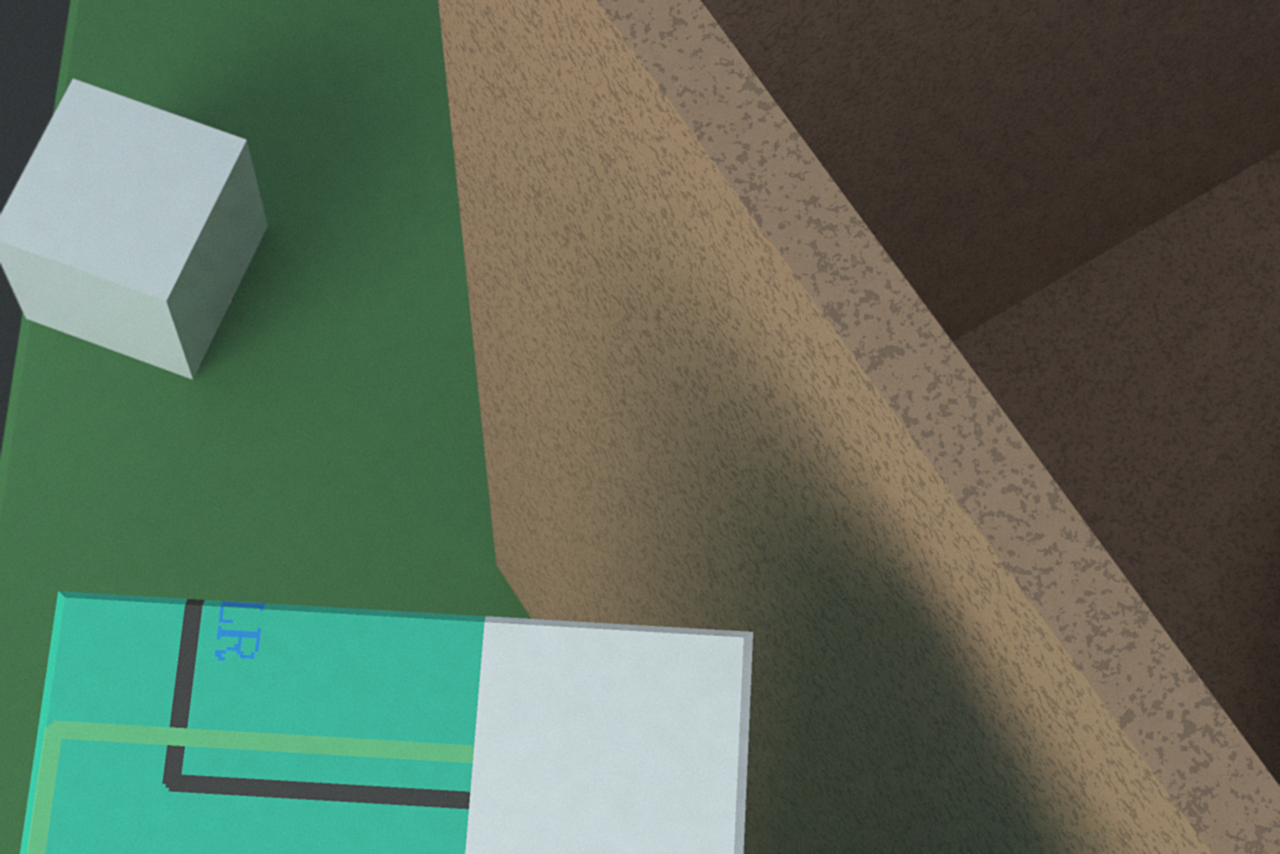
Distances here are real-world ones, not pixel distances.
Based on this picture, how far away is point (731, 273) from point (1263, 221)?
0.251 m

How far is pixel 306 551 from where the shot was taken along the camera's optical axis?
1.488 feet

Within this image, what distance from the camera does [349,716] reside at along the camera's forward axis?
0.746 feet

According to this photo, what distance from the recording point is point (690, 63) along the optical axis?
0.779 feet

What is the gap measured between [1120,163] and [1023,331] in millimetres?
40

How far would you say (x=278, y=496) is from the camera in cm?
45.7

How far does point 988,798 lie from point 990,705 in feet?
0.064

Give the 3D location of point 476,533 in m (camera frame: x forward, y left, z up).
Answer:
(0.455, 0.027, -0.018)

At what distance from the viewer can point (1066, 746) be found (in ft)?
0.755

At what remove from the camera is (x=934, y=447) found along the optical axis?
8.82 inches

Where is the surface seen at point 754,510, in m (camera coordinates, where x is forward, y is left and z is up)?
(0.283, -0.012, -0.009)

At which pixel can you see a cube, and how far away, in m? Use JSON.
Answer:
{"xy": [132, 228], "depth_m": 0.441}

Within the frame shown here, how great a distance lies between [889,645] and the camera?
0.864ft

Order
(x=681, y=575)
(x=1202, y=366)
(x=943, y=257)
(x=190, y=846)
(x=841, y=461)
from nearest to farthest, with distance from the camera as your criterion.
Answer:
1. (x=190, y=846)
2. (x=841, y=461)
3. (x=681, y=575)
4. (x=943, y=257)
5. (x=1202, y=366)

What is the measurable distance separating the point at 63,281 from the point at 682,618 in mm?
150

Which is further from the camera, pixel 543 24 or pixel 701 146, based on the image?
pixel 543 24

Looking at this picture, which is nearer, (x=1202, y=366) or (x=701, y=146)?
(x=701, y=146)

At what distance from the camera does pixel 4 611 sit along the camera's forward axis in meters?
0.449
